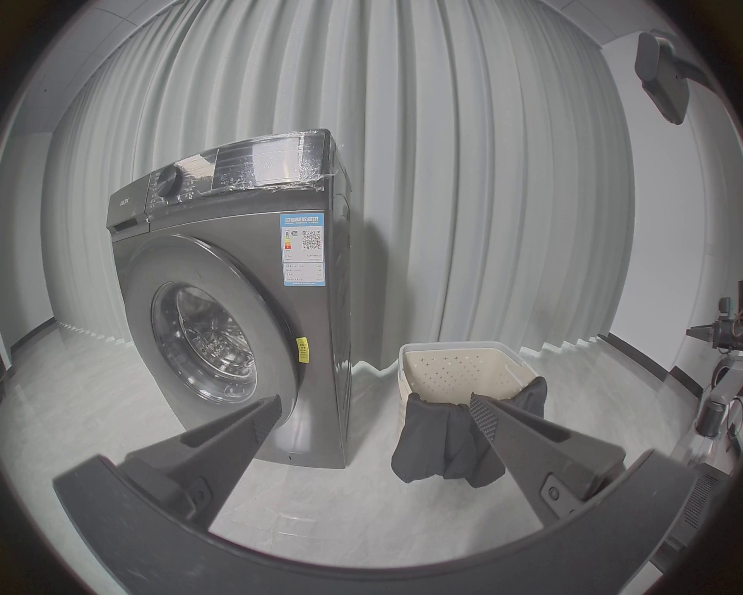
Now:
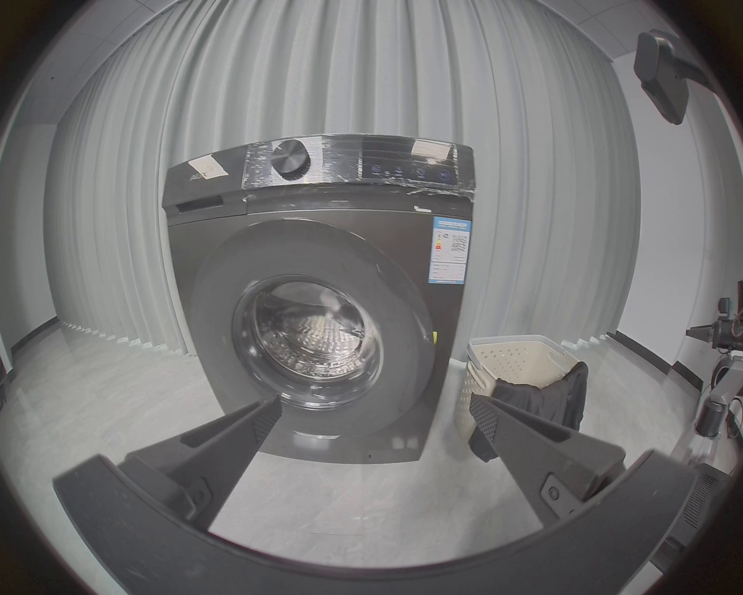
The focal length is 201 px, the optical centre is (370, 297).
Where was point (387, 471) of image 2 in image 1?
[312, 475]
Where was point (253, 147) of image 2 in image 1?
[153, 174]
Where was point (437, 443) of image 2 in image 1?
[372, 453]
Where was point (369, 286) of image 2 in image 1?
[222, 290]
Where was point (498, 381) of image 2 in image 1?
[410, 397]
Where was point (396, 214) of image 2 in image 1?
[243, 218]
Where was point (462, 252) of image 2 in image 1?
[317, 250]
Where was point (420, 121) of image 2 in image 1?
[367, 115]
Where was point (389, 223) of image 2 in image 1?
[239, 228]
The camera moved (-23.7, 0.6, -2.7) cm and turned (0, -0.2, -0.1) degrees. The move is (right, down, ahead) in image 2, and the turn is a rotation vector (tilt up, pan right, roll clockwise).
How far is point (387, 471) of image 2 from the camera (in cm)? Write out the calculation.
Same point in image 1: (312, 475)
Lens distortion: too large to triangulate
Estimated depth: about 52.3 cm
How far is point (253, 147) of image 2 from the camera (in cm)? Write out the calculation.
Same point in image 1: (153, 174)
Lens distortion: too large to triangulate
Estimated depth: about 25.8 cm
